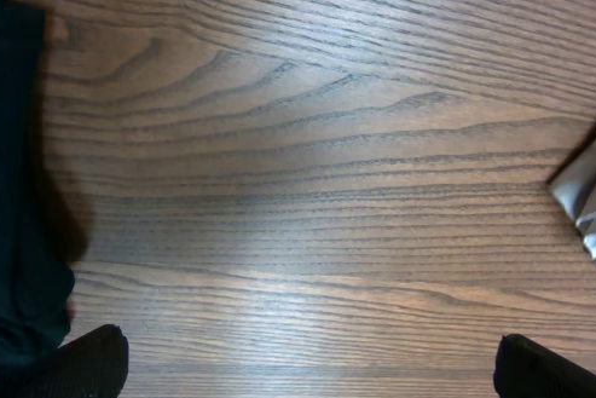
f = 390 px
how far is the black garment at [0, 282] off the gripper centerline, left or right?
14.0 cm left
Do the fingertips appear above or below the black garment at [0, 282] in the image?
below
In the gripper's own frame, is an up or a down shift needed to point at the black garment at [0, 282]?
down
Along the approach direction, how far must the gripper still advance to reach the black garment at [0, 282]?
7.1 cm
